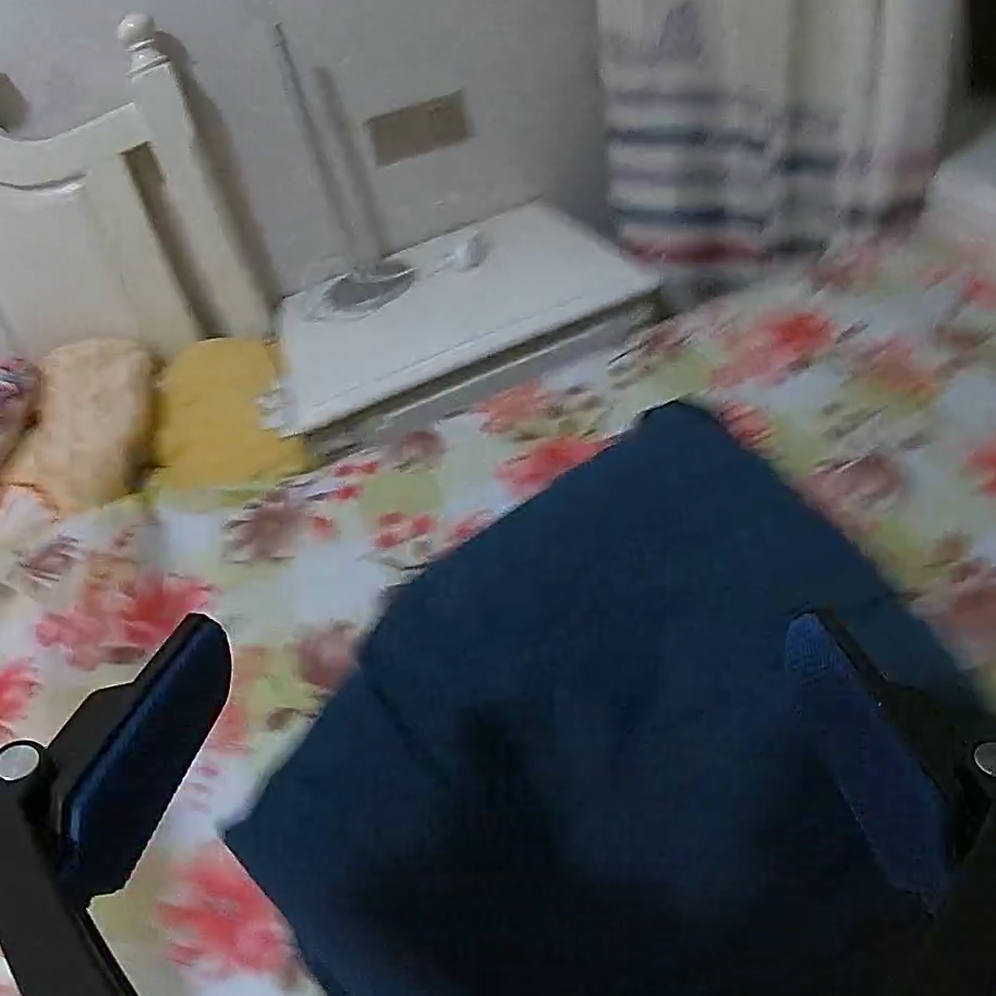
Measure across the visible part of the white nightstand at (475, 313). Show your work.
Physical size ~ 52.6 cm
Opposite edges: (282, 391), (621, 255)
Size in the image = sqrt((621 - 282)**2 + (391 - 255)**2) = 365 px
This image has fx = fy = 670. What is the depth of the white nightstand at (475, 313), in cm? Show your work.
Depth = focal length * physical size / size in the image = 670 * 52.6 / 365 = 96.6 cm
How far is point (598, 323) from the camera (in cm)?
89.7
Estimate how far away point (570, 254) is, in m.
1.01
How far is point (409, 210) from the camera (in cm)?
114.5
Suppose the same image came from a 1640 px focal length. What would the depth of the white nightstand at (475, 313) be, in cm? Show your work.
Depth = focal length * physical size / size in the image = 1640 * 52.6 / 365 = 236.3 cm
